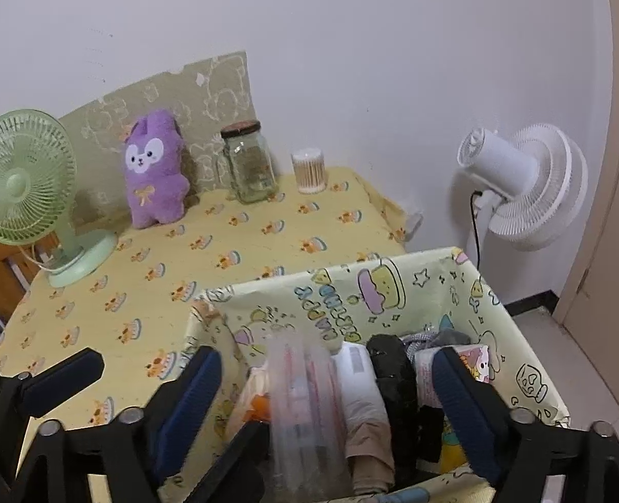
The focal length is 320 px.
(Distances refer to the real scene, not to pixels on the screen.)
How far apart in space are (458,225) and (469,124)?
0.928 ft

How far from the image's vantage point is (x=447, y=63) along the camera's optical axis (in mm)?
552

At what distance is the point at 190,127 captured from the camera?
1.903 feet

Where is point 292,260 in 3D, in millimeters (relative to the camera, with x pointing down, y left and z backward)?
(12, 22, -401)

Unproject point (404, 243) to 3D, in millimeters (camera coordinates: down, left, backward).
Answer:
(-22, -243, -786)

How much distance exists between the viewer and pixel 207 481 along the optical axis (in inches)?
2.79

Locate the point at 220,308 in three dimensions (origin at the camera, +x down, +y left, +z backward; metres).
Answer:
(0.040, 0.063, -0.216)

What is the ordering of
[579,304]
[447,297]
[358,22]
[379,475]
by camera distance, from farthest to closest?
[579,304], [358,22], [447,297], [379,475]

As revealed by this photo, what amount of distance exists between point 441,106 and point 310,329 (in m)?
0.614

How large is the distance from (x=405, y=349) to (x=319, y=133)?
528mm

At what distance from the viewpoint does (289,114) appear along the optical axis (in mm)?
596

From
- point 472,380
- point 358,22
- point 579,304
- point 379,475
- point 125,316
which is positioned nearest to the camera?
point 472,380

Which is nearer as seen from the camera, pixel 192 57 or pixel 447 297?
pixel 447 297

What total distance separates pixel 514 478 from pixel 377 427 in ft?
0.326

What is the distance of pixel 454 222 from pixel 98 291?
2.709 feet

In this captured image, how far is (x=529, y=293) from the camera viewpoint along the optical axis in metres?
1.015

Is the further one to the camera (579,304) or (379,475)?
(579,304)

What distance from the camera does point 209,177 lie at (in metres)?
0.645

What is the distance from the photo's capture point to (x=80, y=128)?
1.715 feet

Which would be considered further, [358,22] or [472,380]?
[358,22]

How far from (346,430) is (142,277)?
1.289 ft

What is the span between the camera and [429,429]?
142 millimetres

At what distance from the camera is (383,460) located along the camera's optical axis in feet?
0.395
